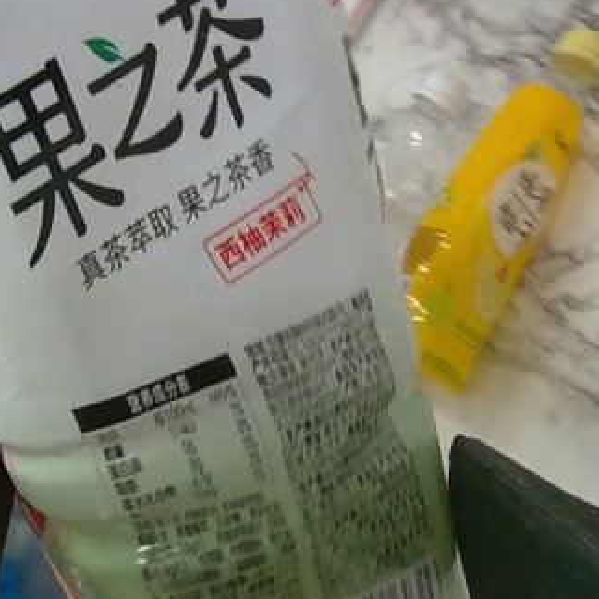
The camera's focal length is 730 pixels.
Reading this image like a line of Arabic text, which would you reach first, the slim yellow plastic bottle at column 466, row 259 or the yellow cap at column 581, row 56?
The yellow cap

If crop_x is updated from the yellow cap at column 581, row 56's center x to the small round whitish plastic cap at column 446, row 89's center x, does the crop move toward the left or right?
Left

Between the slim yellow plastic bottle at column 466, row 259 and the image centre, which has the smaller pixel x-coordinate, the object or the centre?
The centre

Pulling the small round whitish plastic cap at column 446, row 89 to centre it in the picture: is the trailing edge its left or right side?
Right

